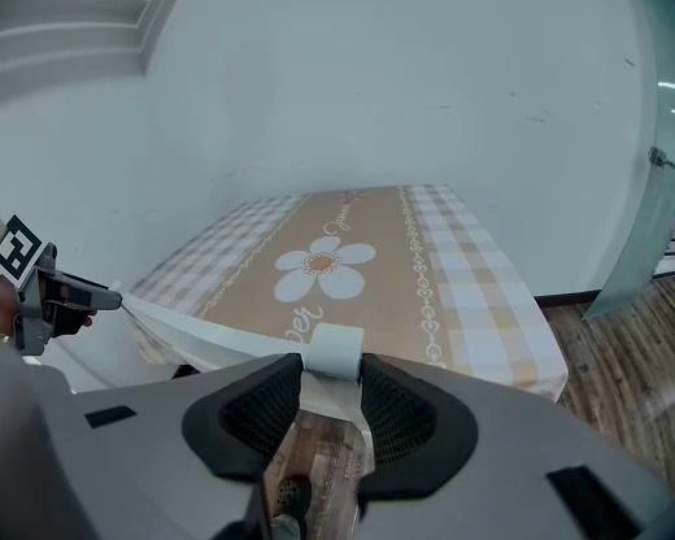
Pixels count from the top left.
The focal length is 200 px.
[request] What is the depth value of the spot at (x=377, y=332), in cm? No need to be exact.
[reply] Looks like 20 cm.
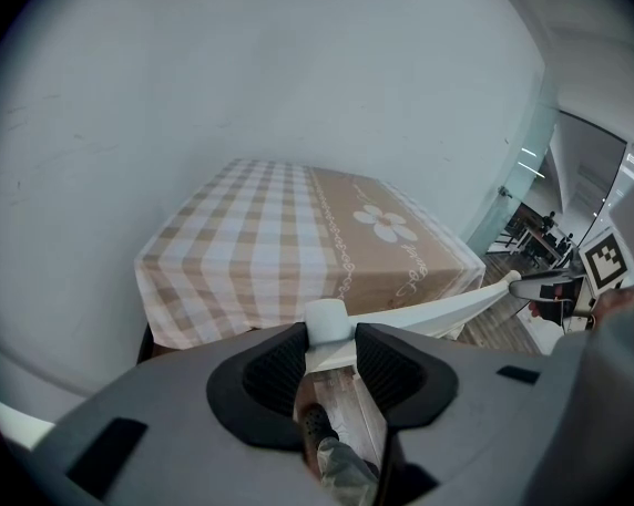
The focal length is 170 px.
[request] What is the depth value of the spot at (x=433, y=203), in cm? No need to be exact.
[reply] Looks like 100 cm.
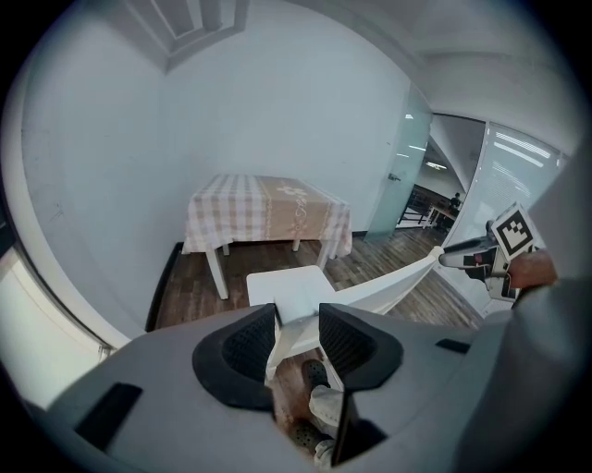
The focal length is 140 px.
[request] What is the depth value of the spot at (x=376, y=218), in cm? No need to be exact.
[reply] Looks like 183 cm.
